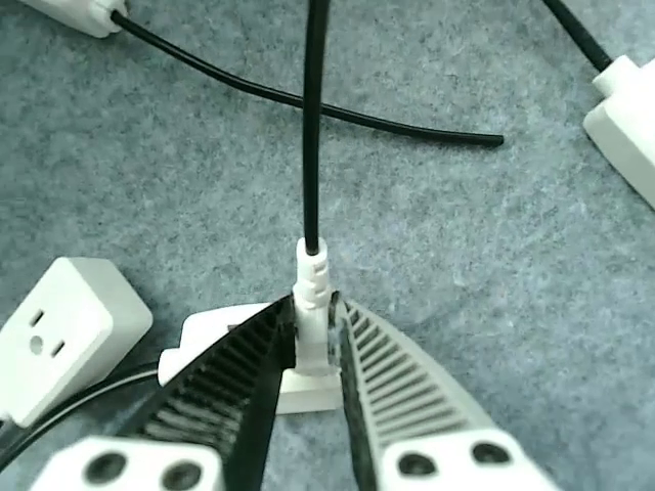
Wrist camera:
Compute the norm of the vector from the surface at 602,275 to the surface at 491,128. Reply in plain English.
The distance is about 2.2 inches.
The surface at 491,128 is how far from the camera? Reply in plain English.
I'd estimate 5.4 inches.
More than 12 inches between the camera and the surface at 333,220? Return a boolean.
false
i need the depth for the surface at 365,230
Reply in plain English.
Approximately 5.6 inches.
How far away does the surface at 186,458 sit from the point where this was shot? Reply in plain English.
Approximately 2.8 inches.
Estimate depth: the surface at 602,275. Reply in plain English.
Roughly 5.5 inches from the viewpoint.
